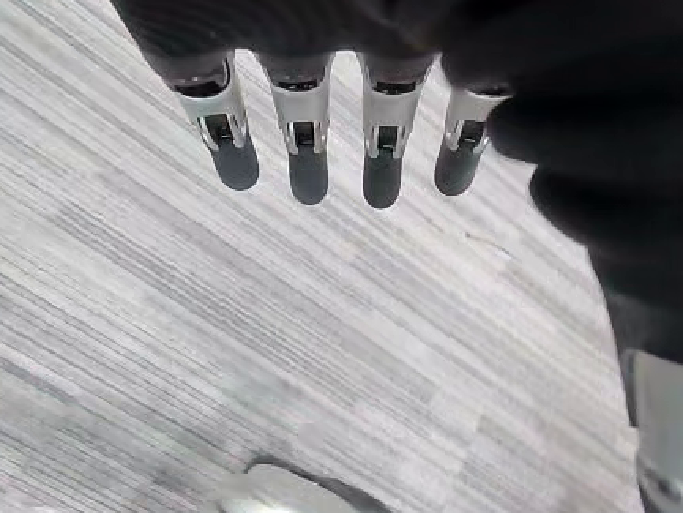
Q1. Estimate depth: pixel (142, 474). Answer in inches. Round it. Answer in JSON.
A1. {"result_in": 20}

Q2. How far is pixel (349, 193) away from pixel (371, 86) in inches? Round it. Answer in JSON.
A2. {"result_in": 21}

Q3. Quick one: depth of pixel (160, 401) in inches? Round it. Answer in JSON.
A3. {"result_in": 21}

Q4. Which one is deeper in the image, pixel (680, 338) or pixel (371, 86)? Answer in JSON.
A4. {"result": "pixel (371, 86)"}

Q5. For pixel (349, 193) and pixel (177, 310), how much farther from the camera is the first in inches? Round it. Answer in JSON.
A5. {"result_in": 4}

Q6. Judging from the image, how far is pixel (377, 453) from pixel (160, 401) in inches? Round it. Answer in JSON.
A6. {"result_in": 11}

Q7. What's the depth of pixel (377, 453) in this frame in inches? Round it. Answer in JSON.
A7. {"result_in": 23}

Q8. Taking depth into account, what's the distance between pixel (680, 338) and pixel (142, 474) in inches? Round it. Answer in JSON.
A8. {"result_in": 22}

